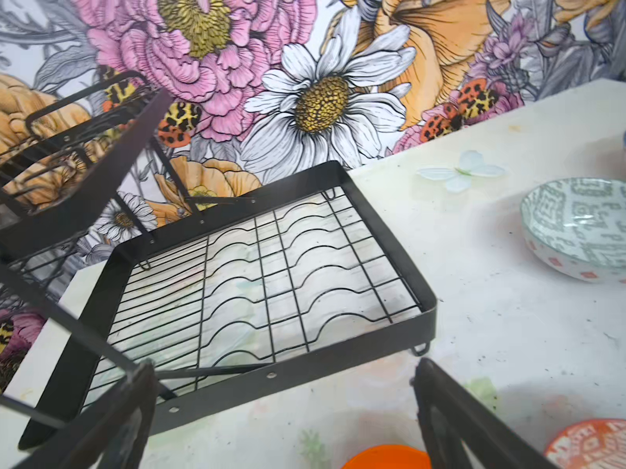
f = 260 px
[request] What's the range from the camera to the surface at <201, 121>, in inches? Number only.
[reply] 17.0
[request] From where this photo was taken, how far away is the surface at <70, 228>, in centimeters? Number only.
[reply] 11.6
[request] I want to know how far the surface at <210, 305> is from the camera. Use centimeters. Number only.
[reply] 35.8
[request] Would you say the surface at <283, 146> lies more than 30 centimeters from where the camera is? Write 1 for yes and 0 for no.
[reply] 1
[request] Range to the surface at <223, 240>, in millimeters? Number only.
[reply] 440
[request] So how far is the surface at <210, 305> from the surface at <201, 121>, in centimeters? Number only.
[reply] 28.9
